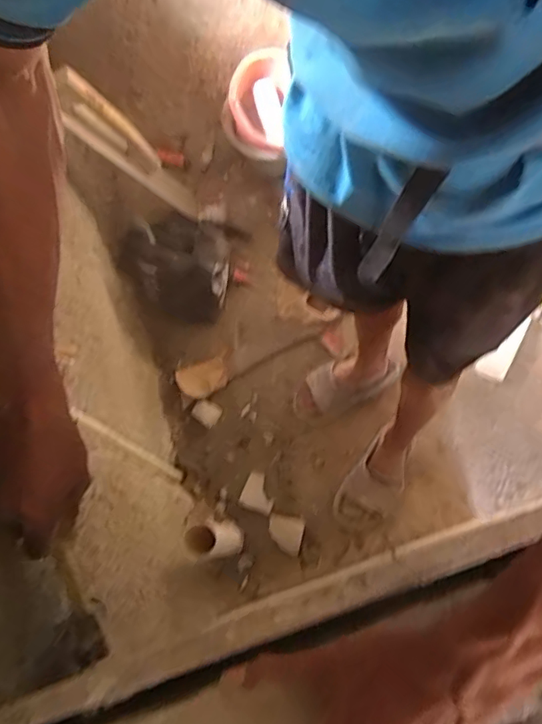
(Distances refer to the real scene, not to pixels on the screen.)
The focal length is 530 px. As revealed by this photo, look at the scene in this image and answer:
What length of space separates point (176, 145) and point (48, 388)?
1.345 metres

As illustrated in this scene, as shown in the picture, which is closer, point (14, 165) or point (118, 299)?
point (14, 165)

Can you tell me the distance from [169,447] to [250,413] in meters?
0.213

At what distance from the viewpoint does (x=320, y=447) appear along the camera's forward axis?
1.282 meters

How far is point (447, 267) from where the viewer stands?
56.0 centimetres

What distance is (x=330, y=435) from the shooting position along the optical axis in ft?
4.228

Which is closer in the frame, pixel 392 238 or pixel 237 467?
pixel 392 238

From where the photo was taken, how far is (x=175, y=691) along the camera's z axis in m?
0.344

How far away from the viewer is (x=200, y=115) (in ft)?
5.117

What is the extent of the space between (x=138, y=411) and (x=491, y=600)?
109.7 centimetres

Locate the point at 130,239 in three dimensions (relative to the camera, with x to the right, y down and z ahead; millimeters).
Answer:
(-376, -327, 1420)

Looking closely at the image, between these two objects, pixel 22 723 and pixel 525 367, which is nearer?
pixel 22 723

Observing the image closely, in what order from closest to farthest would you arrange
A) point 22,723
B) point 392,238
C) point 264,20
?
point 22,723 < point 392,238 < point 264,20

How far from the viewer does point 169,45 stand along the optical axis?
1.427m

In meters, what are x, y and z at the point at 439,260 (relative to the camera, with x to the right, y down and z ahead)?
(0.177, -0.107, 0.557)

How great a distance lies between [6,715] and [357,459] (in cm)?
97.7

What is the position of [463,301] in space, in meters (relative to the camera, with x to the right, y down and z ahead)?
(0.216, -0.068, 0.595)

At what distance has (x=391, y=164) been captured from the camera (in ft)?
1.486

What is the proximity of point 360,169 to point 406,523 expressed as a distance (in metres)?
0.927

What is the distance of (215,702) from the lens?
0.336 m

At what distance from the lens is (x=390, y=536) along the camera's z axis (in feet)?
3.909

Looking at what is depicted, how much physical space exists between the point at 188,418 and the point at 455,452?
64.2cm

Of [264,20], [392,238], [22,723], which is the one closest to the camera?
[22,723]
